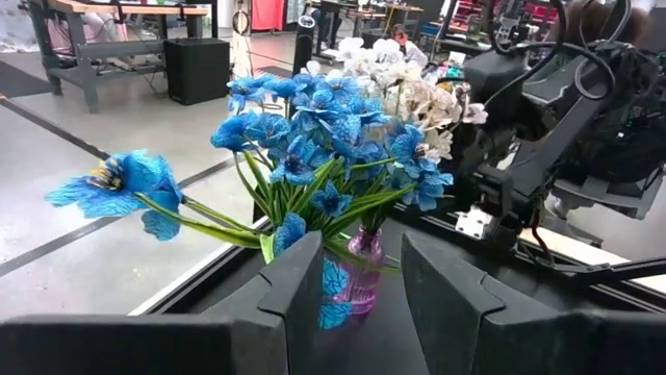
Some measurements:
- Seen from the wrist camera, is moving the pink vase at [364, 246] toward the blue blossom at [227, 139] a move to the right or to the left?
- Left
- is the blue blossom at [227, 139] closer to the camera than the pink vase at [364, 246] or farther? one word please
- Closer
- To place the blue blossom at [227, 139] at the pink vase at [364, 246], would a person move it down or up in the picture?
- Down
